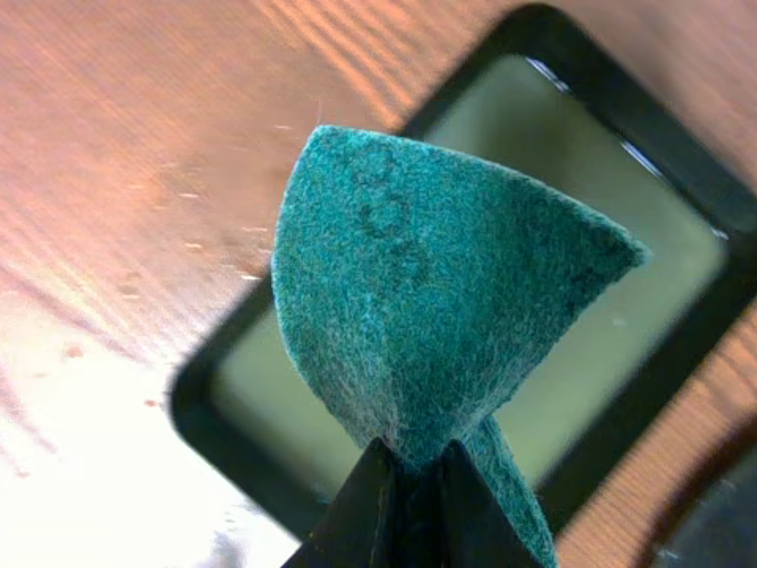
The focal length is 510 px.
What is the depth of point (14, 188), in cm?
26.5
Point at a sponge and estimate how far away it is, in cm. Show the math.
Position in the image: (445, 262)
Edge pixels: (397, 453), (485, 162)
Size in pixels = sqrt((485 - 397)**2 + (453 - 162)**2) = 304 px
Physical size ~ 5.3 cm
Distance = focal length * physical size / size in pixels = 510 * 5.3 / 304 = 8.9 cm
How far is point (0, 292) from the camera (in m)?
0.264
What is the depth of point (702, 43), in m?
0.292
